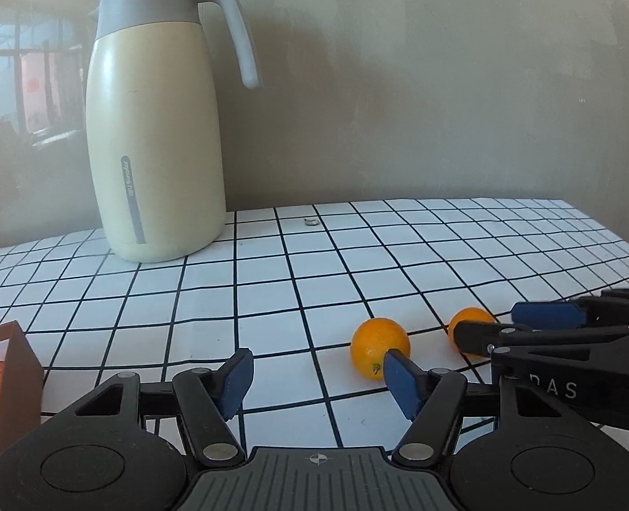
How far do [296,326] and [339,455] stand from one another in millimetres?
165

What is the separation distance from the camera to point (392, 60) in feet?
1.190

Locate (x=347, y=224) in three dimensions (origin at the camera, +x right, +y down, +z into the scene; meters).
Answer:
(0.036, -0.034, 0.364)

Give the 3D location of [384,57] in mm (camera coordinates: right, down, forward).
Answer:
(86, -249, 360)

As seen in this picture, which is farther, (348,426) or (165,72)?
(165,72)

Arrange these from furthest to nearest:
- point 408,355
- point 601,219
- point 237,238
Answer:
point 601,219, point 237,238, point 408,355

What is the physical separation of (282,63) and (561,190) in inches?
21.41

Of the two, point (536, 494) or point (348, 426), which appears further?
point (348, 426)

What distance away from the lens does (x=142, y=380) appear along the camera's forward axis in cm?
17.4

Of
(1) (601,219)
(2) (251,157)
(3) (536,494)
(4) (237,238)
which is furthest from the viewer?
(1) (601,219)

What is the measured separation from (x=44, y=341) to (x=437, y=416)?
0.270 meters

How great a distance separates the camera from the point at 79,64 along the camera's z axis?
282 millimetres

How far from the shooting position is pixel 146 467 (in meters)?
0.049

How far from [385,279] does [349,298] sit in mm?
41

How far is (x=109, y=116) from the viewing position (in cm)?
22.0

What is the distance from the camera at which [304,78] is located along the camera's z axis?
358 mm

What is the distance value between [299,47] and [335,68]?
5.1 centimetres

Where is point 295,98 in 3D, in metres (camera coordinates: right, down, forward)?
(-0.022, -0.187, 0.368)

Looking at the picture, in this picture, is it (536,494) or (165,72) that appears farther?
(165,72)

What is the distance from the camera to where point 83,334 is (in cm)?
20.3

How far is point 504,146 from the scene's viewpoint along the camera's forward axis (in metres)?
0.446

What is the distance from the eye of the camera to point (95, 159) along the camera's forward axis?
24.3 centimetres

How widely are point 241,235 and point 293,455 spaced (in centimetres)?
29.5
